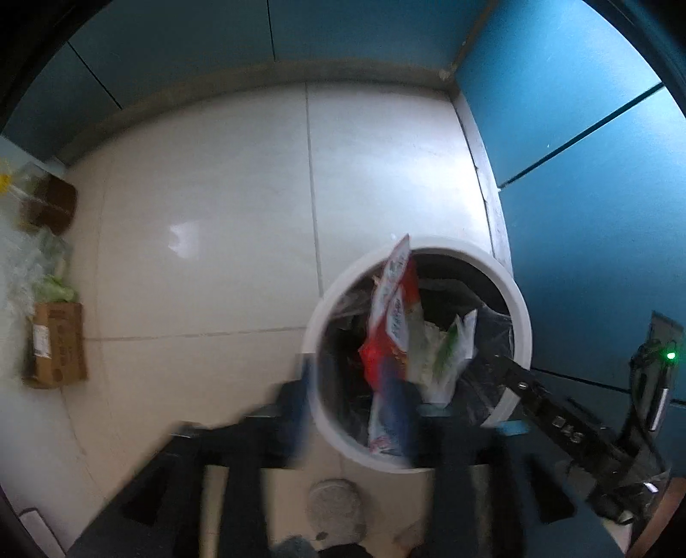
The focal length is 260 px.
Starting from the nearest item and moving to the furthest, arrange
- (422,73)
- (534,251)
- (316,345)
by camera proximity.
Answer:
(316,345) → (534,251) → (422,73)

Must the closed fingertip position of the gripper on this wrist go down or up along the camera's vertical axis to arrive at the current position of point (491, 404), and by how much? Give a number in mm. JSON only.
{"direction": "down", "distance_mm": 97}

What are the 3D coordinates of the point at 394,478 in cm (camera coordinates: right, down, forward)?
(11.7, 43.3, 48.6)

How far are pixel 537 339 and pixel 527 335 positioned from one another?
172 mm

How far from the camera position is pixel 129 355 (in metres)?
0.44

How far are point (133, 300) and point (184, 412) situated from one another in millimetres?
275

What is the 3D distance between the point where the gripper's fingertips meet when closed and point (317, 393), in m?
0.12

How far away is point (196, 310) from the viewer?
1.528 feet

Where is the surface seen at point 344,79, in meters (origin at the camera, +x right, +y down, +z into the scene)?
(0.003, -0.542, 0.506)

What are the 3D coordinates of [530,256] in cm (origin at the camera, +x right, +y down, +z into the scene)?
(31.4, -6.0, 35.6)

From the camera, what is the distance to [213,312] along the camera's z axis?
1.541 feet

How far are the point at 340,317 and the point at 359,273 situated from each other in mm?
50

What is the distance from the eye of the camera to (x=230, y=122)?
1.619ft

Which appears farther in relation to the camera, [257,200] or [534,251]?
[257,200]

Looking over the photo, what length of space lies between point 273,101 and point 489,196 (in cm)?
55.7

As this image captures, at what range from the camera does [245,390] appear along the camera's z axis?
1.532ft

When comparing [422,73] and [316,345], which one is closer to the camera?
[316,345]

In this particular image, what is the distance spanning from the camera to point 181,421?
0.45 metres

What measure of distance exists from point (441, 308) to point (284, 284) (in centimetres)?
29.0

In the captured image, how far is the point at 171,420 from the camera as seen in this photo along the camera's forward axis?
442mm

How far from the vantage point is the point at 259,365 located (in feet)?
1.55

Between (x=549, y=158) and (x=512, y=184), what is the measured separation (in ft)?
0.34

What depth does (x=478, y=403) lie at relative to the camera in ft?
0.88

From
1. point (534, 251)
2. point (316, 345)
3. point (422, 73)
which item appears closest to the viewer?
point (316, 345)

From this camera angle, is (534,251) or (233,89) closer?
(534,251)

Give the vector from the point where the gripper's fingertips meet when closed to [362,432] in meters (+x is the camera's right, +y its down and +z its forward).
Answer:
(0.021, 0.115, 0.120)

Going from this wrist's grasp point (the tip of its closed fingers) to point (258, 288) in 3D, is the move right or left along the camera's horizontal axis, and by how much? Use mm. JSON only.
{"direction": "left", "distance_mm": 163}
